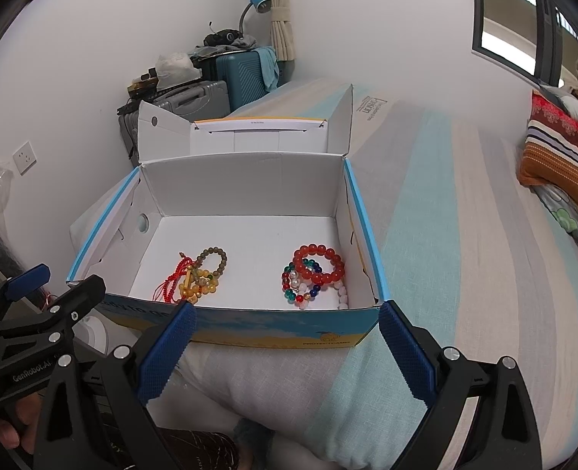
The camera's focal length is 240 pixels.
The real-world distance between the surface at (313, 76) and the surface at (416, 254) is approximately 122.7 cm.
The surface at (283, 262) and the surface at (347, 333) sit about 15.3 cm from each other.
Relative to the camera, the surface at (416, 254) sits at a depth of 34.3 cm.
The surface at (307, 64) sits 109.0 cm from the camera.
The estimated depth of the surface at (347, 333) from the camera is 21.2 cm.
